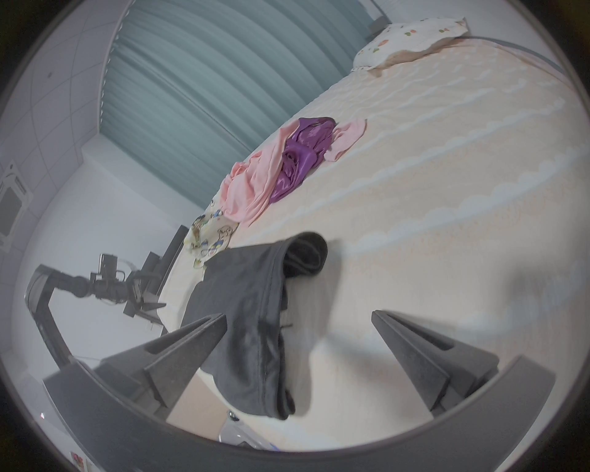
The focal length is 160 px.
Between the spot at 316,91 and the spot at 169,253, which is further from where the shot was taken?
The spot at 169,253.

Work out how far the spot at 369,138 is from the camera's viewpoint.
Around 19.9 cm.

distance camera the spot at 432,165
Around 11.1 cm.

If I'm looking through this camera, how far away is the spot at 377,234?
Around 12.3 cm.

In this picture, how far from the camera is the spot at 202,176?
Around 204.0 cm.

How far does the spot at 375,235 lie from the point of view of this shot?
Around 12.4 cm.

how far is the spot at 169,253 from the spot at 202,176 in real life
Around 128.3 cm.

